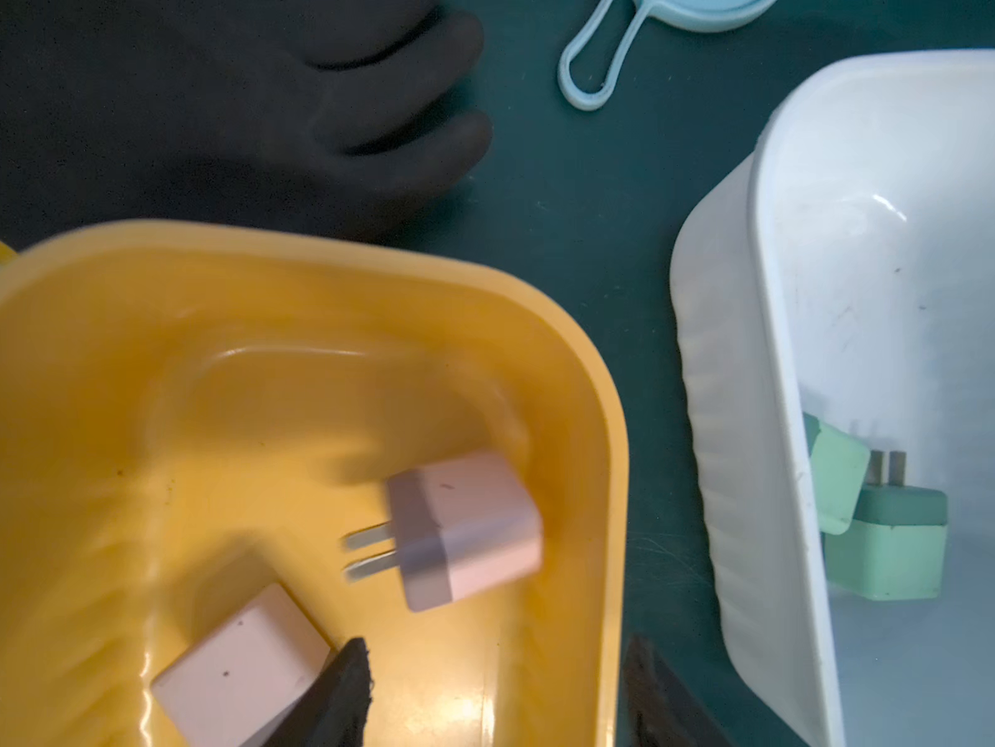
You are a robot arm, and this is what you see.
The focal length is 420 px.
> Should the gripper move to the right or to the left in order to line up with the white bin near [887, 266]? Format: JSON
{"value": "right"}
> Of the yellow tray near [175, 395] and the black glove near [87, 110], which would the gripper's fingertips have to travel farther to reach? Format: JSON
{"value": "black glove"}
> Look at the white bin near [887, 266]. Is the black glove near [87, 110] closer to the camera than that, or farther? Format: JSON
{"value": "closer"}
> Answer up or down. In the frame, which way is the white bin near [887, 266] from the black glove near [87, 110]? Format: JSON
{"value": "down"}
